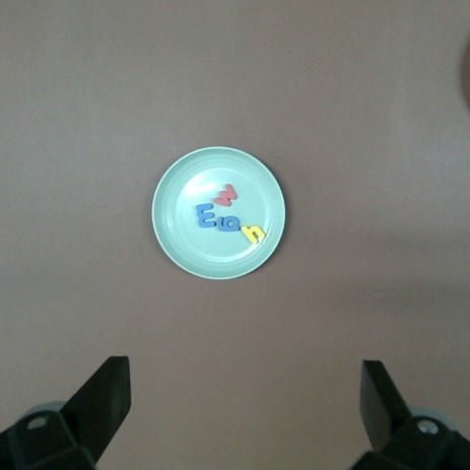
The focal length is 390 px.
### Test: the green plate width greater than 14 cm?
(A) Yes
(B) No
A

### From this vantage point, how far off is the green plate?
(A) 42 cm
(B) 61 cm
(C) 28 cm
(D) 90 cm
B

